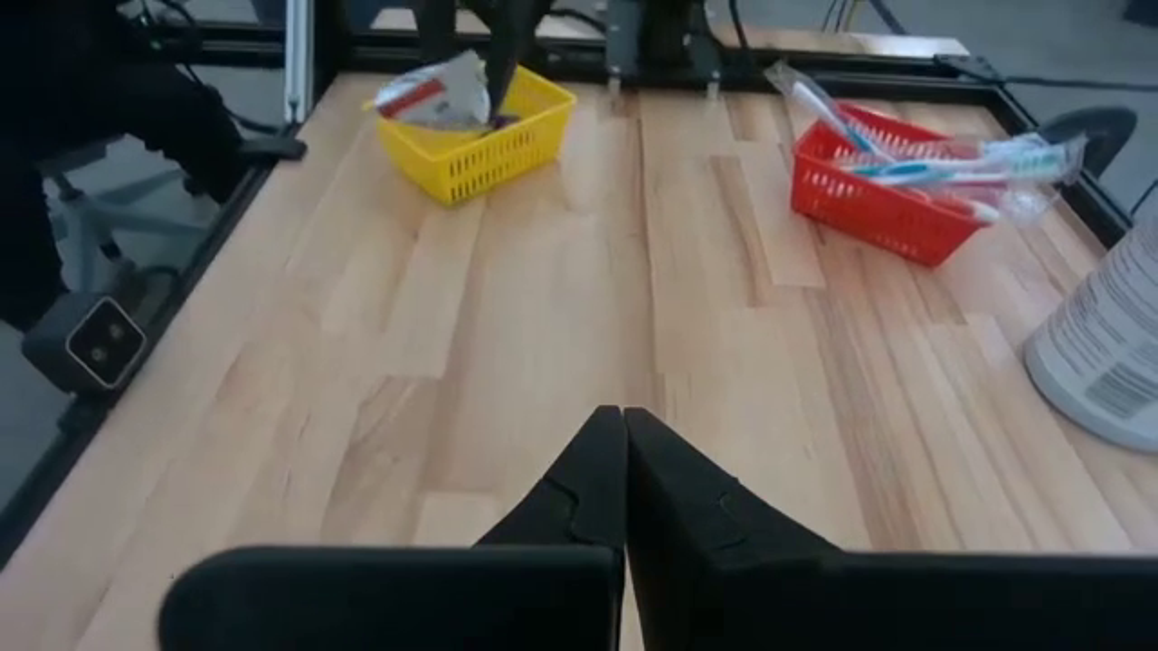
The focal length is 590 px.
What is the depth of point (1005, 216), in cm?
40.0
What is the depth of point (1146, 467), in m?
0.35
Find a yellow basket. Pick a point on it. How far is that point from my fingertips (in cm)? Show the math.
Where the fingertips would meet: at (630, 429), depth ≈ 10.9 cm
Yellow basket: at (456, 163), depth ≈ 46.0 cm
Ahead = object depth - fingertip depth = 46.0 - 10.9 = 35.1 cm
Right of the fingertips ≈ -10.2 cm
Down from the fingertips ≈ -14.9 cm
Straight-line distance = √(ahead² + right² + down²) = √(35.1² + (-10.2)² + (-14.9)²) = 39.5 cm
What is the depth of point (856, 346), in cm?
40.5
